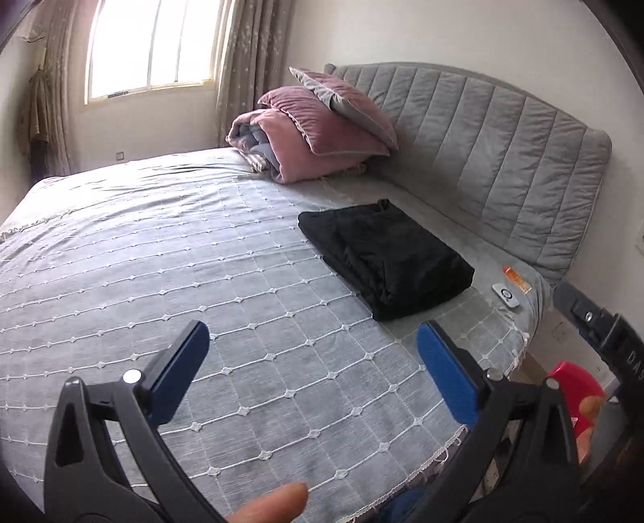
(1) From this vantage point, how far off is the surface at <267, 71> (centimeters)?
Solution: 196.3
(2) ok so the surface at <276, 346> and the surface at <288, 416>, which one is further away from the camera in this shot
Solution: surface at <276, 346>
(3) Range to the surface at <190, 273> (centimeters)?
Solution: 47.9
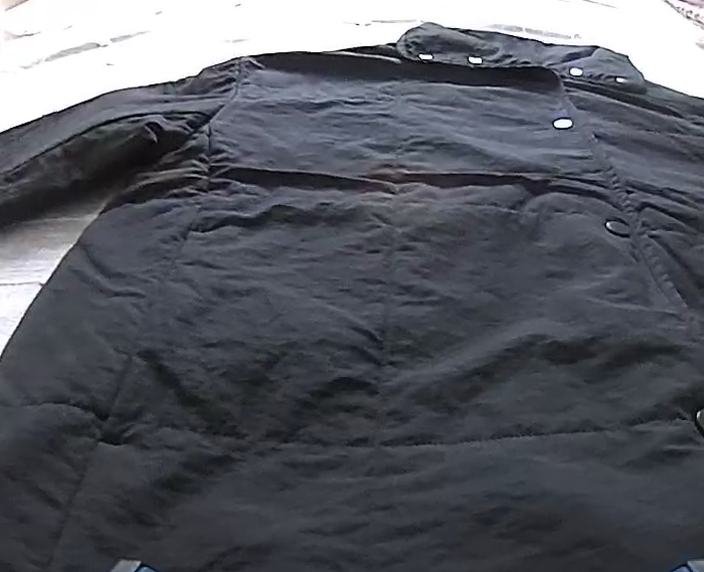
(4) From this vantage point, how far off is the surface at <223, 319> (centimeters)?
Solution: 27.8
(5) ok so the surface at <249, 256> and the surface at <248, 557>, which one is further away from the camera in this shot
Solution: surface at <249, 256>
(6) Range to the surface at <507, 526> (centimeters)?
Solution: 18.4
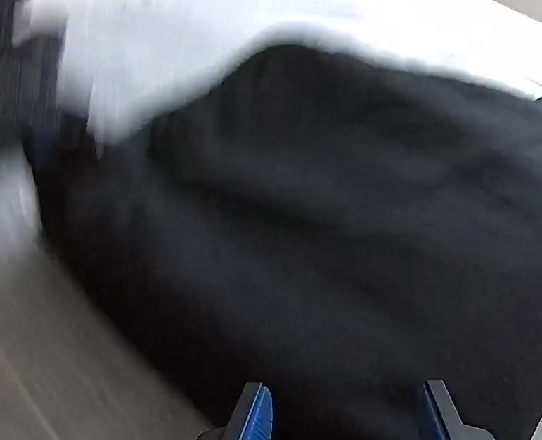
(7) From this vantage point, how far off is the surface at <39, 238> (centimeters)?
Solution: 25.3
(8) ok so the surface at <0, 327> and the surface at <271, 152>, which one is further away from the camera in this shot
Solution: surface at <271, 152>
(9) Range to the surface at <385, 322> (centimeters)?
Solution: 18.0
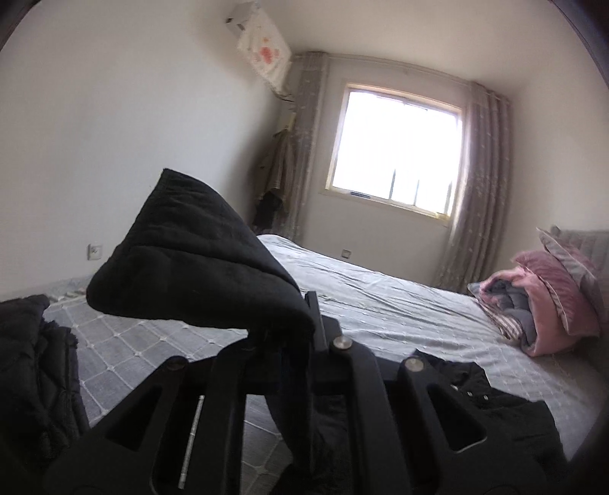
(10) From this vantage point, how far off is the surface at <409, 290> (centimeters)?
Solution: 122.7
(11) ok so the surface at <209, 108> and the surface at <421, 245>, which one is further away from the camera in this shot
Solution: surface at <421, 245>
(12) Range to the surface at <154, 179> (centimeters)?
Solution: 118.9
